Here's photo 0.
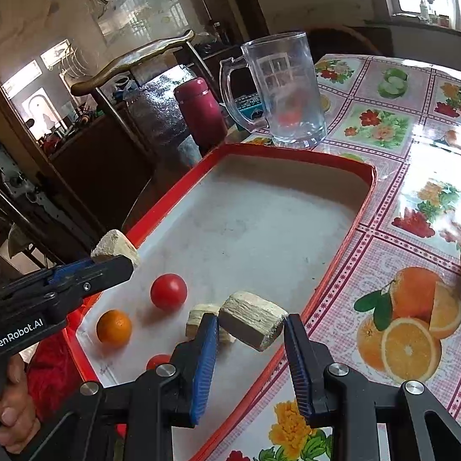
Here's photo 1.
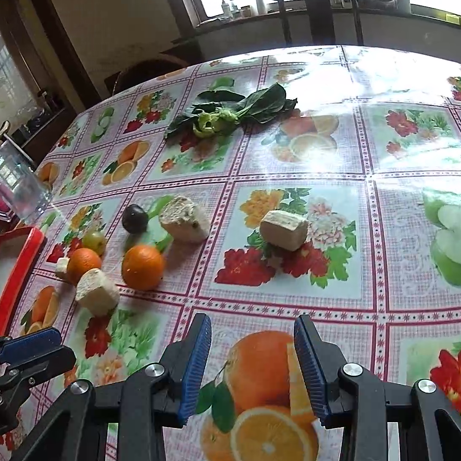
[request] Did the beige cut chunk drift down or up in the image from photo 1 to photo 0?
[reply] Down
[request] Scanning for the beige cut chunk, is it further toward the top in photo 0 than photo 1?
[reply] No
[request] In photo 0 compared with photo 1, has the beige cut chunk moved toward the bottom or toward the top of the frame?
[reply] Toward the bottom
